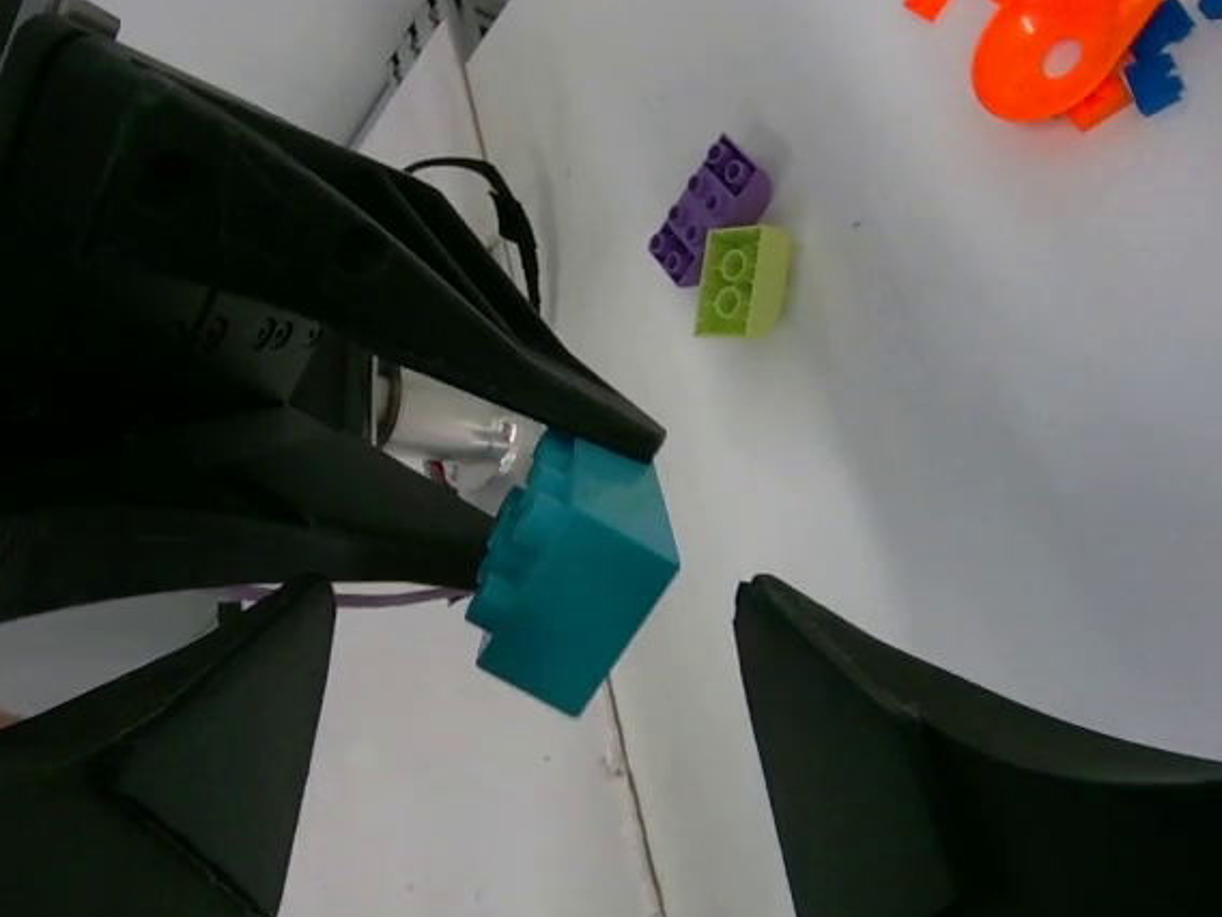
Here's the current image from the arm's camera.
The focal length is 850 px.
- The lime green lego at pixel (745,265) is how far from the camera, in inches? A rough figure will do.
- roughly 14 inches
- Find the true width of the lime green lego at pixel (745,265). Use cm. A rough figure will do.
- roughly 4 centimeters
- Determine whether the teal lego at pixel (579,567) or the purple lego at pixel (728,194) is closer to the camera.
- the teal lego
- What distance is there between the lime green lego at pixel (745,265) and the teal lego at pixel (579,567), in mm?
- roughly 260 millimeters
